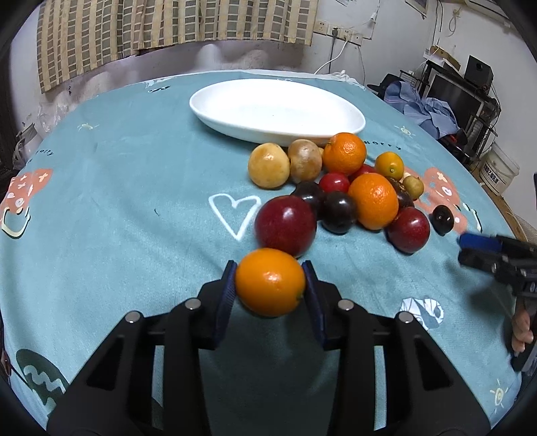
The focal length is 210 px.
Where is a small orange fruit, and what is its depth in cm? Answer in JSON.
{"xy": [270, 282], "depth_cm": 9.3}
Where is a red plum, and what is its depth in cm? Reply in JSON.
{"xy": [285, 225], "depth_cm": 11.9}
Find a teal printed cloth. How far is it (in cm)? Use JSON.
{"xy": [134, 174], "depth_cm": 17.4}
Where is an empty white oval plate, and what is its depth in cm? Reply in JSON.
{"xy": [275, 111], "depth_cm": 29.5}
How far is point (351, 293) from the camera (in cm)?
12.0
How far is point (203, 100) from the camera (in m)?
0.27
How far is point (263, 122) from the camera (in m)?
0.26
